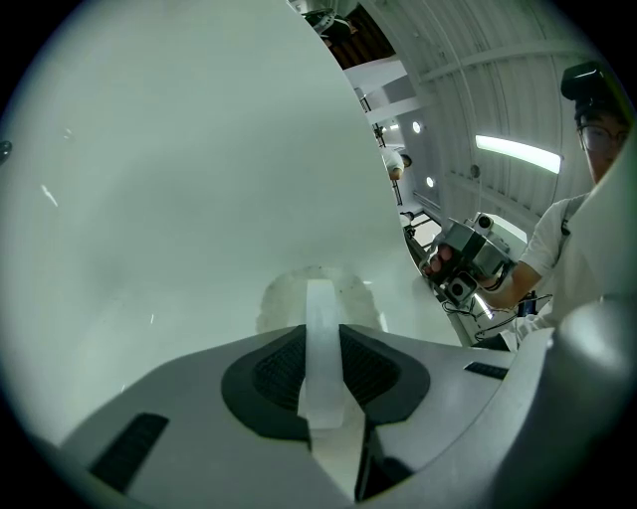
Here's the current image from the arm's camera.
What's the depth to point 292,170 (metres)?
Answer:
Point 292,170 sits about 0.147 m away.
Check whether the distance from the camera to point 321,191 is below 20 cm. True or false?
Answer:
true
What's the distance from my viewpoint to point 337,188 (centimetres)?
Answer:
The depth is 16.7 cm.
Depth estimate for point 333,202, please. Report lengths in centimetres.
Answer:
That's 17.3 cm.
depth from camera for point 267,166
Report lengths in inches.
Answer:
Depth: 5.4 in.
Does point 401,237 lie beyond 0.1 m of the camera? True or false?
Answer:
true
